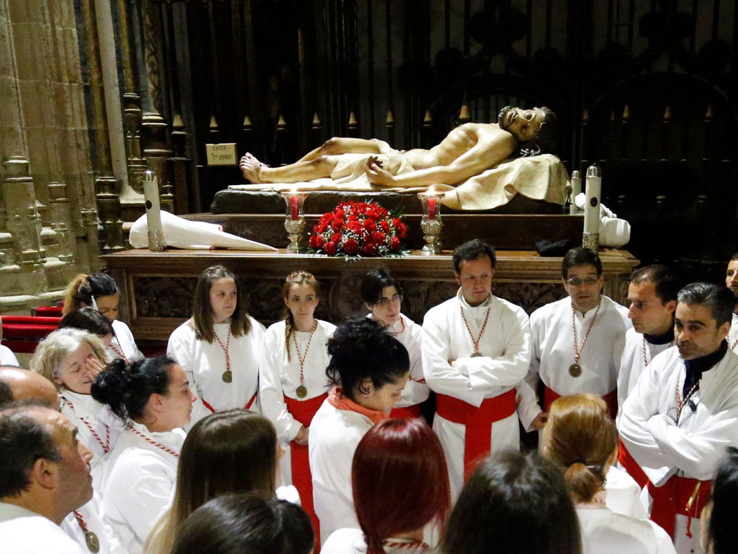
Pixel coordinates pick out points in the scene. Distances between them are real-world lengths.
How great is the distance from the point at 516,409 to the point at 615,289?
1150 mm

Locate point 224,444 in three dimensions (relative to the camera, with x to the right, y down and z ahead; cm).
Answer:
(-41, 48, 208)

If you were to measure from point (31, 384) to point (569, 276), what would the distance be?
2839 mm

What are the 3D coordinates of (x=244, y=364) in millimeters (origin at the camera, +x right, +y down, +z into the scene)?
(-763, 556, 4548)

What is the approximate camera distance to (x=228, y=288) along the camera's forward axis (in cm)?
448

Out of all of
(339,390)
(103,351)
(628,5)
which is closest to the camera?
(339,390)

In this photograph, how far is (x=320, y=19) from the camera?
10322 mm

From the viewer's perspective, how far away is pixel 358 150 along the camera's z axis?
6885 millimetres

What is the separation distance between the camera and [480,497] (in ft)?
4.74

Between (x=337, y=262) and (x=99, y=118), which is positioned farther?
(x=99, y=118)

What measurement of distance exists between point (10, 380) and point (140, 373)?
1.53 ft

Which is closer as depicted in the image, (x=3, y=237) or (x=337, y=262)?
(x=337, y=262)

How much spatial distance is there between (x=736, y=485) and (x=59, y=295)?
735 cm

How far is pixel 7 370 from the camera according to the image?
2.72m

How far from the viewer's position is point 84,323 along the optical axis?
407 cm

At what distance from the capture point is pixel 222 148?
7.31 meters

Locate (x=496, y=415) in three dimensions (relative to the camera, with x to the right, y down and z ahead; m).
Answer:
(0.78, 0.85, 4.28)

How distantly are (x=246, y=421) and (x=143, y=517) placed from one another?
65 centimetres

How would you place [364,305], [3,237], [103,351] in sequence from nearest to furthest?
[103,351]
[364,305]
[3,237]

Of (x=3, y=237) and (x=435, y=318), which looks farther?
(x=3, y=237)

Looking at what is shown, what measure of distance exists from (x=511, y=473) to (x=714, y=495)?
0.44 metres

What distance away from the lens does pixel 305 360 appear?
4303 millimetres

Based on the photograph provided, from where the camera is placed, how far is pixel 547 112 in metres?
6.31
